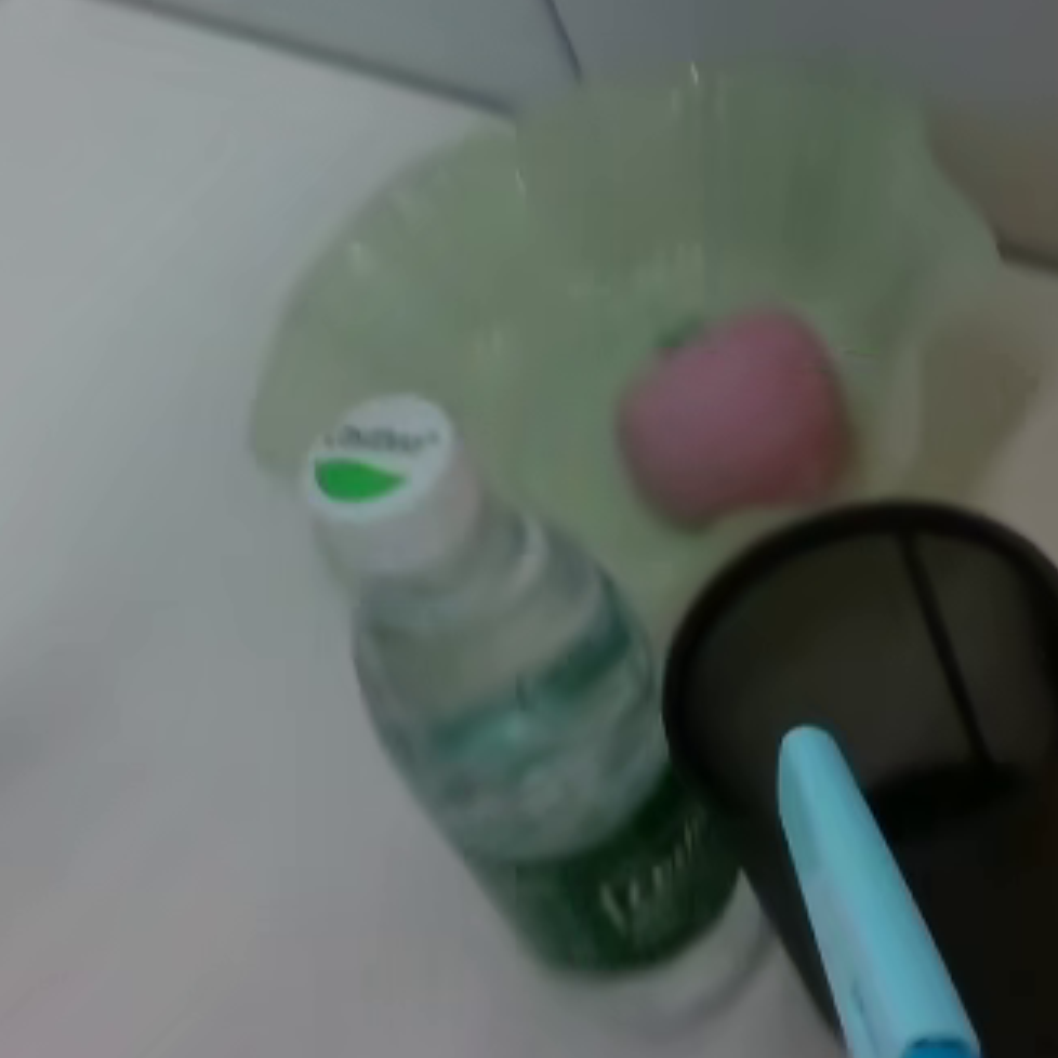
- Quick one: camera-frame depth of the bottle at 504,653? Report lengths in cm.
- 37.6cm
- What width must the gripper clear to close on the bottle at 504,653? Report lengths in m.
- 0.055m
